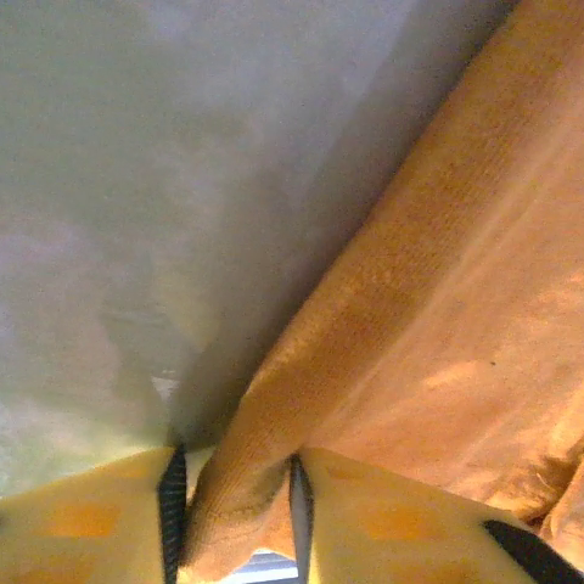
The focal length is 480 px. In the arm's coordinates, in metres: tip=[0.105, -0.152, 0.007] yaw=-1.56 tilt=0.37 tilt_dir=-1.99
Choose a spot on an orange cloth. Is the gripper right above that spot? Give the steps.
Orange cloth: pixel (448, 359)
Where the gripper would land: (236, 441)
Gap right in the picture ≈ 0.040 m
Gap up in the picture ≈ 0.017 m
Picture right, in the arm's axes = (cos(yaw), sin(yaw)) = (cos(-1.56), sin(-1.56)) = (0.011, -1.000)
Picture up, in the arm's axes = (-sin(yaw), cos(yaw)) = (1.000, 0.011)
Move = gap right * picture right + gap up * picture up = 0.040 * (0.011, -1.000) + 0.017 * (1.000, 0.011) = (0.017, -0.040) m
Goal = tip + move = (0.105, -0.152) + (0.017, -0.040) = (0.122, -0.192) m
Length of the move = sqrt(0.017^2 + (-0.040)^2) = 0.043 m
Lined up (within 0.02 m)? 0.043 >= 0.02, so no
